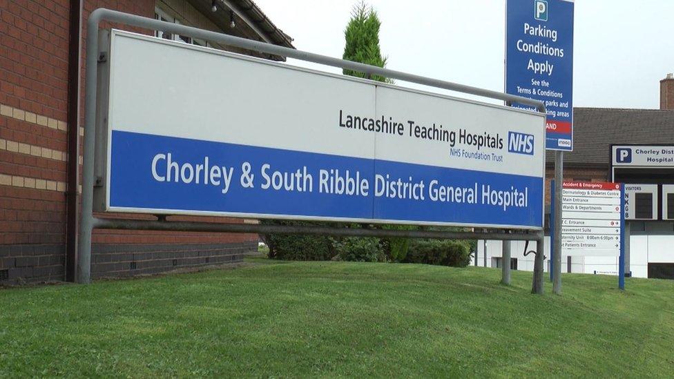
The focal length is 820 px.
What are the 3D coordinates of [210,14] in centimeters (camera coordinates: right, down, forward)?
(-258, -355, 1669)

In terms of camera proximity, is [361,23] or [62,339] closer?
[62,339]

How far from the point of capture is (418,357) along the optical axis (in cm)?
622

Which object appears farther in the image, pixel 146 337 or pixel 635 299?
pixel 635 299

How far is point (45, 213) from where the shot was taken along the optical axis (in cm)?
965

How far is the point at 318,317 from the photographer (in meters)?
6.89

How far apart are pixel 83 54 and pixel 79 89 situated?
1.68 ft

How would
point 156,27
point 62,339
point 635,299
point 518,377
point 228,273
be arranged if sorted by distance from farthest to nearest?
point 635,299
point 228,273
point 156,27
point 518,377
point 62,339

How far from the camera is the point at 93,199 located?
8.05m

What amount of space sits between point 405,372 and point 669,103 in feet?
207

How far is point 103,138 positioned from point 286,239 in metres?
12.4

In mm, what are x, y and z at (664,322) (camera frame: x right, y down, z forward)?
(4893, 1980, 12258)

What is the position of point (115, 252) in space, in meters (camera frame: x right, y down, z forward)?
(-3.14, 0.89, 11.63)

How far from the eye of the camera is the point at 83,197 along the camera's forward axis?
7.95 metres

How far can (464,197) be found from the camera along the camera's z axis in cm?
1099

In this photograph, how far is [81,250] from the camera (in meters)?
8.02

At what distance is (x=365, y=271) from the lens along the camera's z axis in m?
13.6

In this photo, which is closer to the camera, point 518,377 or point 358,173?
point 518,377

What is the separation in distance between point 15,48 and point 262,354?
5.39m

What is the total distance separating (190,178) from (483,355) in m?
3.51

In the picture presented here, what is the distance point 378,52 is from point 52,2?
12.6m

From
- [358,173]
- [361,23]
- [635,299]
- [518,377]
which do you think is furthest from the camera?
[361,23]

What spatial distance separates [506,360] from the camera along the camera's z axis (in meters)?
6.88
